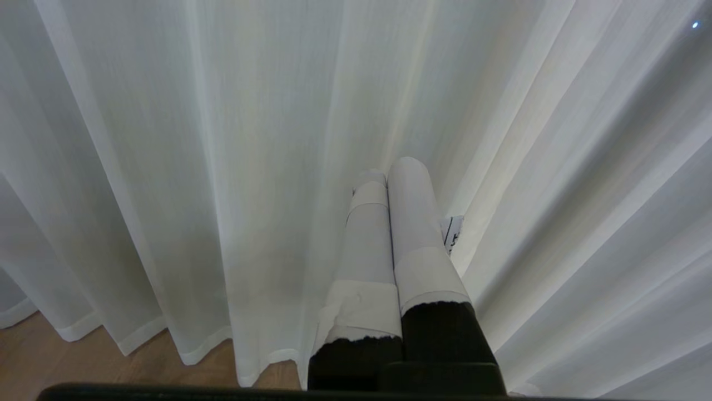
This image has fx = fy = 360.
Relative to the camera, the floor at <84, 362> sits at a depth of 95.5 cm.
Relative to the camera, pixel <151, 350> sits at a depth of 98.9 cm.
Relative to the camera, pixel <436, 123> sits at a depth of 48.4 cm.
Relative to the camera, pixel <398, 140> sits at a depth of 50.5 cm.
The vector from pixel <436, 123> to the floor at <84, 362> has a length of 110.7 cm.
